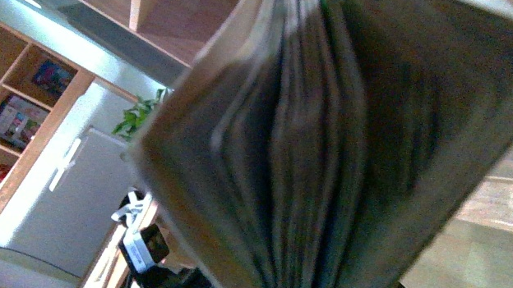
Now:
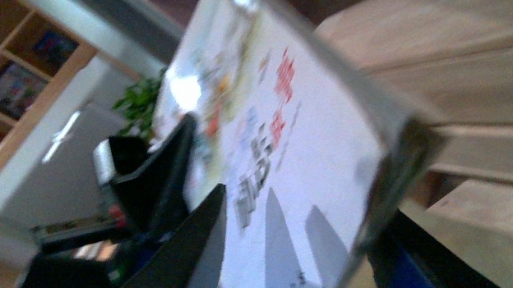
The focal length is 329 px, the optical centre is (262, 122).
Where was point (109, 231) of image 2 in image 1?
moved
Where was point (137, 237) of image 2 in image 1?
moved
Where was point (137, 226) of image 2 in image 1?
moved
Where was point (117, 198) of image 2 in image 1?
moved
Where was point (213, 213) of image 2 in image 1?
on the gripper
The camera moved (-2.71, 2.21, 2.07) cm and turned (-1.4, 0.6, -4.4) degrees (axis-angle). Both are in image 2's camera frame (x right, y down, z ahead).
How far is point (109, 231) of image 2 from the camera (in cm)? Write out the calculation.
In image 1: it moved, so can't triangulate
Estimated depth ≈ 24.0 cm
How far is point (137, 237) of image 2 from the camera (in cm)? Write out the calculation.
In image 1: it moved, so can't triangulate
Estimated depth ≈ 22.3 cm
